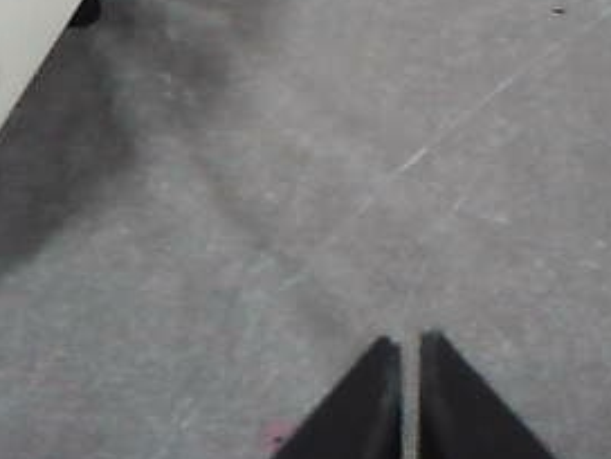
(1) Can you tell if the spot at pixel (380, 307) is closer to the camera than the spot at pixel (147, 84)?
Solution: Yes
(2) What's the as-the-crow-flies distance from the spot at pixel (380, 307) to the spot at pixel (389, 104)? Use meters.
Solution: 0.106 m or so.
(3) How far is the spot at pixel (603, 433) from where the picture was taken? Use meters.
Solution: I'd say 0.260 m.
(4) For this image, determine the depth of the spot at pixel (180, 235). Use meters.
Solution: Roughly 0.320 m from the viewpoint.
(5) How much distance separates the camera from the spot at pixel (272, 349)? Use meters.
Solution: Close to 0.284 m.
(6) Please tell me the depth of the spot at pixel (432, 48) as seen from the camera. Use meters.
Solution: Depth: 0.409 m.
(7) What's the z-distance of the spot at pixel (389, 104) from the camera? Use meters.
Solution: The camera is 0.376 m from the spot at pixel (389, 104).
